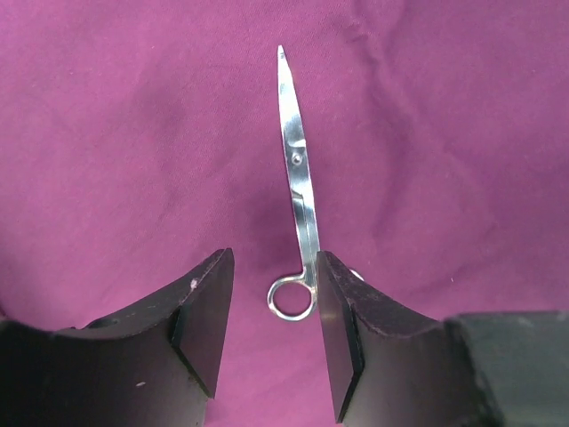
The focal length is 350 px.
The gripper must shift which way to line up with the purple cloth at <143, 164>, left or right? Tell me briefly. -> Hmm, left.
How far does the arm still need to advance before the fingertips are even with the scissors at <291, 124>? Measure in cm. No need to be exact. Tell me briefly. -> 5 cm from the fingertips.
From the fingertips, how far forward (along the gripper axis) is the purple cloth at <143, 164>? Measure in cm. No need to be exact. Tell me briefly. -> The purple cloth at <143, 164> is 4 cm ahead.
